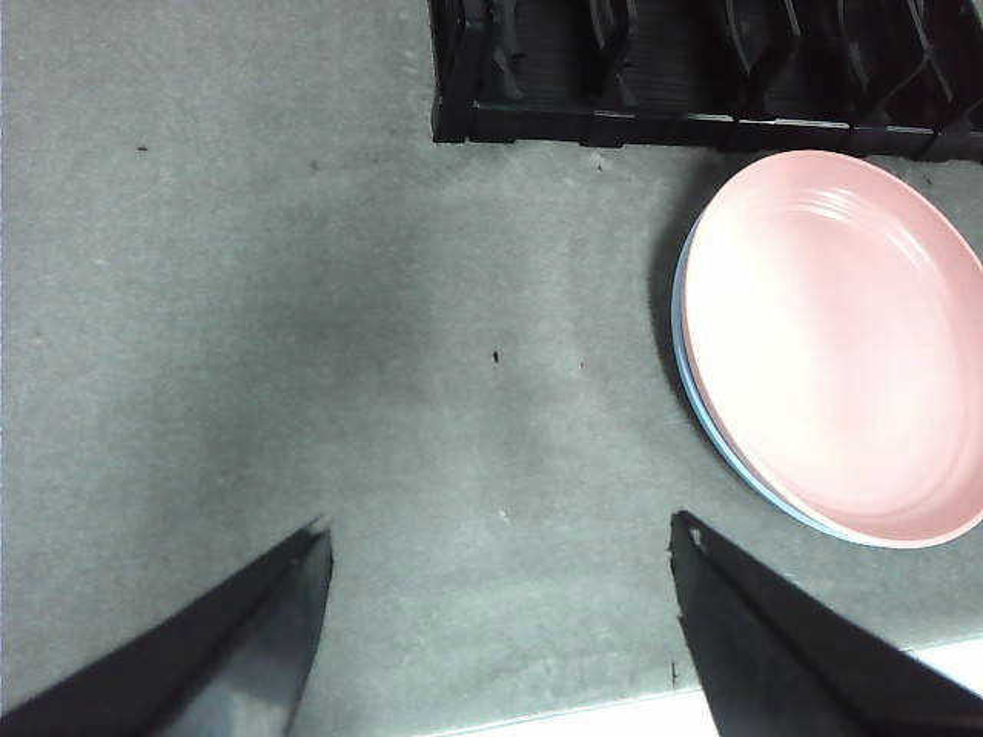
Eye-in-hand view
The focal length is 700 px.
### Test item: indicate whether the rack at (691, 69) is located left or right of the gripper. Answer in a sentence.
Relative to the end effector, the rack at (691, 69) falls on the right.

### Compute the distance along the gripper's forward axis from the finger tips to the rack at (691, 69). A rough figure will do. Answer in a sentence.
In the gripper's forward direction, the gap from the tips to the rack at (691, 69) measures 318 mm.

